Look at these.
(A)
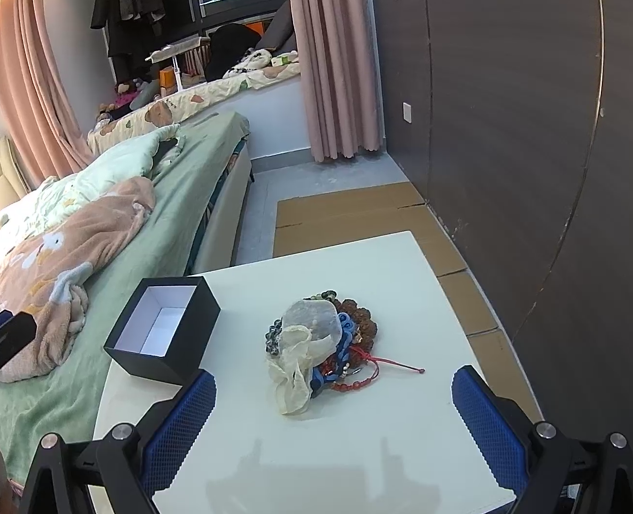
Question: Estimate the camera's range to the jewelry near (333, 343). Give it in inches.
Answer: about 10.3 inches

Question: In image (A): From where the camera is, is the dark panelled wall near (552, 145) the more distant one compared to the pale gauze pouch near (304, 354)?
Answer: yes

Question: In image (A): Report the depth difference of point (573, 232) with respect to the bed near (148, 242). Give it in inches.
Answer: about -5.9 inches

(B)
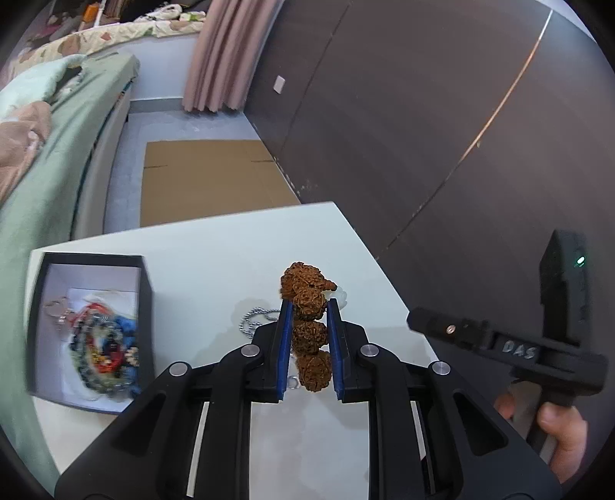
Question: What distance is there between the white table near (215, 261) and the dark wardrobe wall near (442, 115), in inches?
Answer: about 24.9 inches

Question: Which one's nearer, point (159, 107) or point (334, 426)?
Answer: point (334, 426)

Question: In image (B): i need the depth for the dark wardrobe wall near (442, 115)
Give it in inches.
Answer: about 19.0 inches

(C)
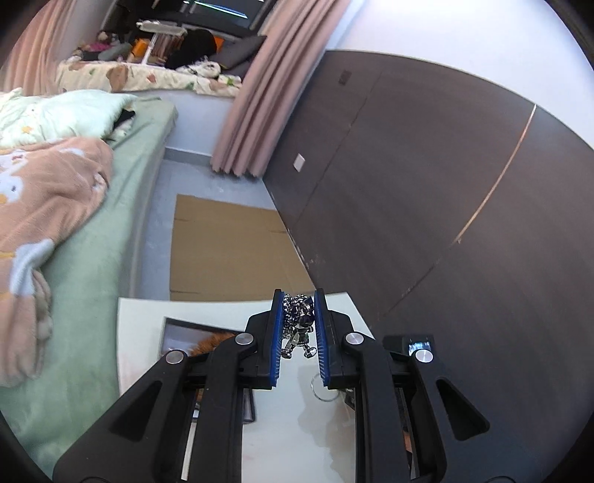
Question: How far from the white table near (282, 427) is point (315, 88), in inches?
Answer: about 66.5 inches

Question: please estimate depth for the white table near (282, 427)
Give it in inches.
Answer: about 8.7 inches

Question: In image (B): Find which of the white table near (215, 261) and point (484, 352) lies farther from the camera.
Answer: the white table near (215, 261)

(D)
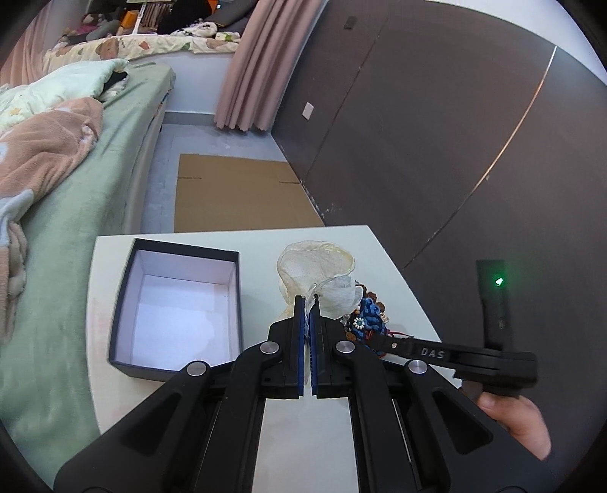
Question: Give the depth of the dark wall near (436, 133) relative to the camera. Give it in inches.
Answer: about 23.7 inches

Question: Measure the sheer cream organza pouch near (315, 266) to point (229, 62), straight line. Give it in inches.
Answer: about 65.1 inches

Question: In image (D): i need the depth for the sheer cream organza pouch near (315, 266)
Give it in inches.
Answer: about 5.0 inches

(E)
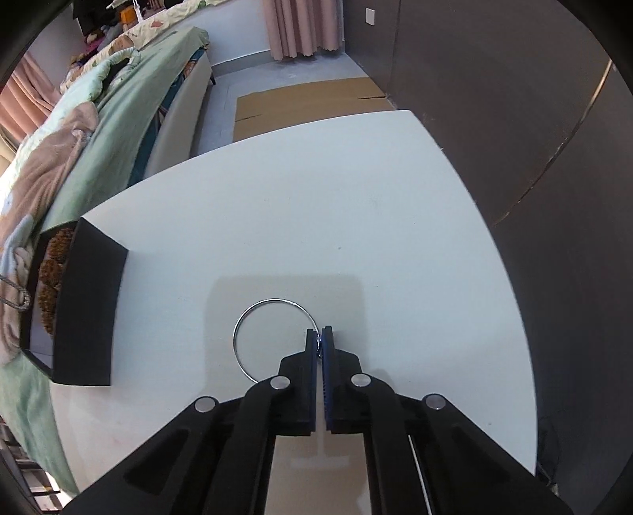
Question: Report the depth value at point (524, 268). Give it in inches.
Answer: about 16.2 inches

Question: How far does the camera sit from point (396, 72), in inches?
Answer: about 27.3 inches

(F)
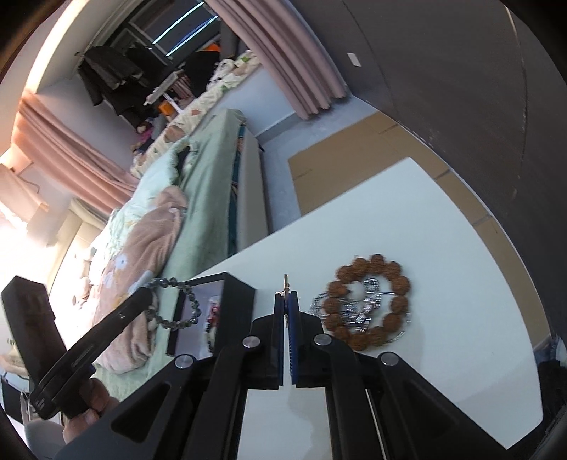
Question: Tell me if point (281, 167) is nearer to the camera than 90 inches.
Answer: yes

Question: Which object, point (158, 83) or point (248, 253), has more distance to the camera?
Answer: point (158, 83)

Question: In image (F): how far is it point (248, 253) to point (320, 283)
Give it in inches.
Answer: about 5.6 inches

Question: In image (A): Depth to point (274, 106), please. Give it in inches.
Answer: about 63.4 inches

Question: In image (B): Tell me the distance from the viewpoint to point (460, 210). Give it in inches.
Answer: about 19.8 inches

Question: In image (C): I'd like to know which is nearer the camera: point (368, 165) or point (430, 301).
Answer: point (430, 301)

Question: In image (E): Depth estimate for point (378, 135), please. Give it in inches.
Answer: about 6.8 inches

